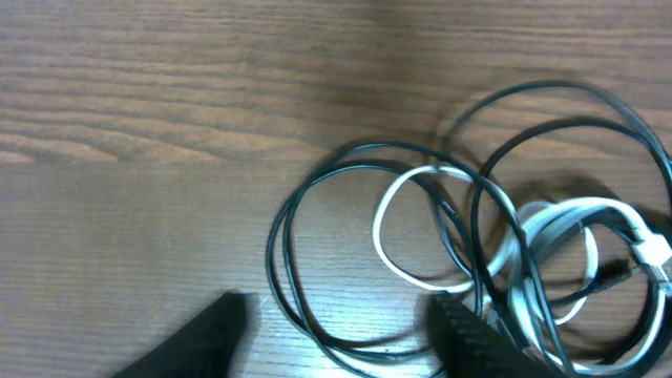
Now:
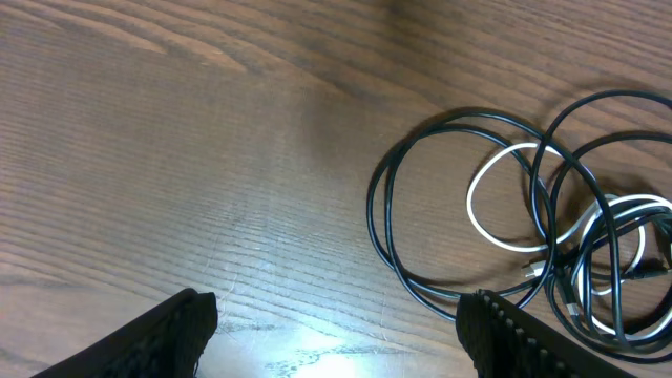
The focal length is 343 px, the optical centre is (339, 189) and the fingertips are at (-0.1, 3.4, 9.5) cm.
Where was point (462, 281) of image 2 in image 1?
[395, 336]
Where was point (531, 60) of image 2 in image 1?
[412, 75]
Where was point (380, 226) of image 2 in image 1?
[286, 291]
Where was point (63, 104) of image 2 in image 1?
out of view
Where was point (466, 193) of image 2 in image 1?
[372, 236]
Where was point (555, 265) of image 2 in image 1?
[493, 298]
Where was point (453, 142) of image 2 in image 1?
[346, 182]
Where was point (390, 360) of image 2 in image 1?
out of view
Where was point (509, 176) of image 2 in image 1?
[418, 205]
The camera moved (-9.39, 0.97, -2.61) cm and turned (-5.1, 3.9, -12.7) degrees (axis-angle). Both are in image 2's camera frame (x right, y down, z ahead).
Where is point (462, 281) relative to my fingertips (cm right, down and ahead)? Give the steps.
Match in image 1: (395, 336)
Lens distortion: small
Without the rotation = (395, 336) rotated by (5.1, -3.9, 12.7) degrees = (341, 306)
Parallax in x = 341 - 462 = -121 px
Pixels from centre = 341 - 339 = 2 px
Depth = (focal length × move right - pixels from centre × move ahead) / parallax = (343 × (-9.39) - 2 × (-2.61)) / (-121) = (-3220.77 - (-5.22)) / (-121) = -3215.55 / (-121) = 26.6 cm
Right of the camera = (x - centre x) × depth / focal length = (462 - 339) × 26.6 / 343 = 9.5 cm
Down from the camera = (y - centre y) × depth / focal length = (281 - 189) × 26.6 / 343 = 7.1 cm
From the fingertips = (right, down, depth) - fingertips = (9.5, 7.1, 26.6) - (-0.1, 3.4, 9.5) = (9.6, 3.7, 17.1) cm
Between the fingers? no
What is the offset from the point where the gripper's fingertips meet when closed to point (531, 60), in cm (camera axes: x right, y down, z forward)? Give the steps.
Match in image 1: (412, 75)
Lens distortion: small
Without the rotation = (412, 75) rotated by (5.1, -3.9, 12.7) degrees = (417, 59)
Parallax in x = 417 - 531 = -114 px
Pixels from centre = 417 - 339 = 78 px
Depth = (focal length × move right - pixels from centre × move ahead) / parallax = (343 × (-9.39) - 78 × (-2.61)) / (-114) = (-3220.77 - (-203.58)) / (-114) = -3017.19 / (-114) = 26.5 cm
Right of the camera ≈ 15.1 cm
Down from the camera ≈ -10.1 cm
From the fingertips = (right, down, depth) - fingertips = (15.1, -10.1, 26.5) - (-0.1, 3.4, 9.5) = (15.2, -13.5, 17.0) cm
Between the fingers? no
